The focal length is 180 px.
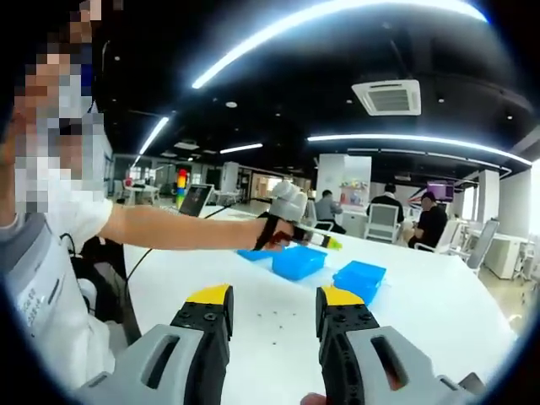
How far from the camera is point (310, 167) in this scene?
4708 millimetres

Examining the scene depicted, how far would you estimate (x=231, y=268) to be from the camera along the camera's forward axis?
52.0 centimetres

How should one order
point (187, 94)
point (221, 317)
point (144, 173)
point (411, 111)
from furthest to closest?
point (144, 173) → point (187, 94) → point (411, 111) → point (221, 317)

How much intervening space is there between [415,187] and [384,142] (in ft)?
5.712

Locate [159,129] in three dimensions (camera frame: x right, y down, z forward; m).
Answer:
(-3.250, -2.160, 4.025)

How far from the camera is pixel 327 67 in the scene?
1.754 m

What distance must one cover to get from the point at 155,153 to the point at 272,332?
638.4cm

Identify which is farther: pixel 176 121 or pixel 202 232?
pixel 176 121

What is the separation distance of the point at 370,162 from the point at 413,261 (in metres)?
3.757

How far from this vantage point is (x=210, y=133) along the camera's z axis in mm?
4651

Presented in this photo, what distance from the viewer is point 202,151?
505.3cm

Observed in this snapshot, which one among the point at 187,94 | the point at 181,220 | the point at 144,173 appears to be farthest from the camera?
the point at 144,173

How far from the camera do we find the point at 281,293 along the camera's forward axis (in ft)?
1.339

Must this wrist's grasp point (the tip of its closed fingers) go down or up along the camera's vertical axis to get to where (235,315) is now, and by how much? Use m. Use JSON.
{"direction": "down", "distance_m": 0.165}

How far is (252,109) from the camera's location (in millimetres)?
3256

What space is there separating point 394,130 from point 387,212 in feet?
6.647

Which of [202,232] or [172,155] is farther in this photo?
[172,155]

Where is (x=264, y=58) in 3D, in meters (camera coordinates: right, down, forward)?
(-0.117, -1.931, 1.768)

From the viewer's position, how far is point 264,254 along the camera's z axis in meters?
0.636

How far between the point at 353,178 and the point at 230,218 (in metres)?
3.461

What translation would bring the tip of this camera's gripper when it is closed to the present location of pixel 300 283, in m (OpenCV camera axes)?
(0.066, 0.168, 0.338)

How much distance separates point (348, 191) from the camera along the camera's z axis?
3935 millimetres

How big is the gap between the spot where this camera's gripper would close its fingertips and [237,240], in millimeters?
232

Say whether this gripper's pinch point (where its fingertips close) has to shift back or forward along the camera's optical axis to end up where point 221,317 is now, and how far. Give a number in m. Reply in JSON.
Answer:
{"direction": "back", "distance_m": 0.057}

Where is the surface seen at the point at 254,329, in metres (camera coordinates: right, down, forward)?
(-0.034, 0.227, 0.266)

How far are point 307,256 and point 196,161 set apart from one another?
542.6cm

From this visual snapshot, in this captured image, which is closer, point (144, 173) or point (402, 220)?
point (402, 220)
